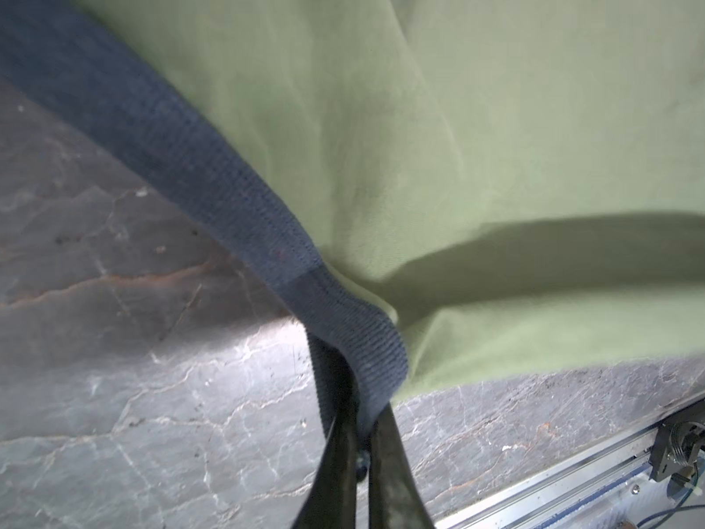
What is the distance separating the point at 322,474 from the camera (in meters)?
0.063

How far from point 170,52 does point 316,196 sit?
2.36 inches

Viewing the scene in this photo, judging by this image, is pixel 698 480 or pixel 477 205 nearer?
pixel 477 205

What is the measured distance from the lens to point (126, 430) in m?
0.121

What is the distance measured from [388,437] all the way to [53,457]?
0.128 meters

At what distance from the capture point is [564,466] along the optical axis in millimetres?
242

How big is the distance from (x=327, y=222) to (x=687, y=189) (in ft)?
0.659

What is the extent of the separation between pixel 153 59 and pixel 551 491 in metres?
0.356

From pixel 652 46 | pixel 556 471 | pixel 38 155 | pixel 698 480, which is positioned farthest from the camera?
pixel 698 480

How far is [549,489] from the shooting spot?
23.9 cm

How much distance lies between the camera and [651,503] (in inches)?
12.54

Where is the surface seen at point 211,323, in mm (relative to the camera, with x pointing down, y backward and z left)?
(21, -119, 55)

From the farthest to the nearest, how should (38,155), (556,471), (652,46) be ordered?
(556,471) > (652,46) > (38,155)

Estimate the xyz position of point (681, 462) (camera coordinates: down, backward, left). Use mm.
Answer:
(194, -302, -347)

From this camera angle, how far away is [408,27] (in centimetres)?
9.5

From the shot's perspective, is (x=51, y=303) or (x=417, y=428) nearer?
(x=51, y=303)

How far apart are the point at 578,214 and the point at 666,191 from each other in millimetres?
63

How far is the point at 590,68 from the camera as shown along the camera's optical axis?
0.118 meters

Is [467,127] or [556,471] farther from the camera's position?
[556,471]

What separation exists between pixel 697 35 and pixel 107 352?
0.911 feet

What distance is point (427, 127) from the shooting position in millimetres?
103

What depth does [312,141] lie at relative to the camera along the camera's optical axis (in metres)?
0.103

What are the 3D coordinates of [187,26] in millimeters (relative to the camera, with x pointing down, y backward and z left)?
(-67, -88, 49)
